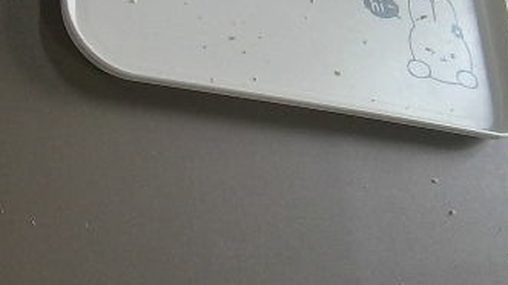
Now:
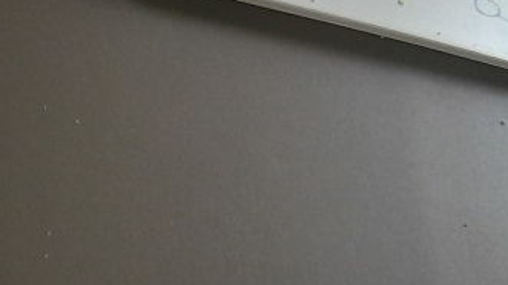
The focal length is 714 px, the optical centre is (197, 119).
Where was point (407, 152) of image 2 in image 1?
[345, 219]
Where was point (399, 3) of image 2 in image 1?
[337, 74]
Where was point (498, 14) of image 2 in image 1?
[429, 75]
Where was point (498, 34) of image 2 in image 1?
[429, 95]
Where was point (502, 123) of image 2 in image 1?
[434, 181]
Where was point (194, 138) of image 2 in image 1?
[144, 227]
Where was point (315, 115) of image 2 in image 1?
[259, 192]
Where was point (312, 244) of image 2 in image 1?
out of view
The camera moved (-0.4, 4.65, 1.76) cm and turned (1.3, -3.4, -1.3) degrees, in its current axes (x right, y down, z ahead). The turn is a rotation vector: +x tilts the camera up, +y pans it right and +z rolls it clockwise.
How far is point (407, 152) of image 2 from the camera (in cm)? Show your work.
In image 1: (345, 219)
Lens distortion: small
Without the rotation = (345, 219) rotated by (-1.3, 3.4, 1.3) degrees = (388, 241)
Shift in y = 241 - 152 = 89 px
Pixels from centre = 241 - 119 = 122 px
Depth = (focal length * move down - pixels from centre * move ahead) / shift = (714 * 4.65 - 122 * 1.76) / 89 = (3320.1 - 214.72) / 89 = 3105.38 / 89 = 34.9 cm
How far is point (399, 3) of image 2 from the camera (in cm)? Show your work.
In image 1: (337, 74)
Lens distortion: small
Without the rotation = (337, 74) rotated by (-1.3, 3.4, 1.3) degrees = (382, 93)
Shift in y = 93 - 3 = 90 px
Pixels from centre = 93 - 119 = -26 px
Depth = (focal length * move down - pixels from centre * move ahead) / shift = (714 * 4.65 - (-26) * 1.76) / 90 = (3320.1 - (-45.76)) / 90 = 3365.86 / 90 = 37.4 cm
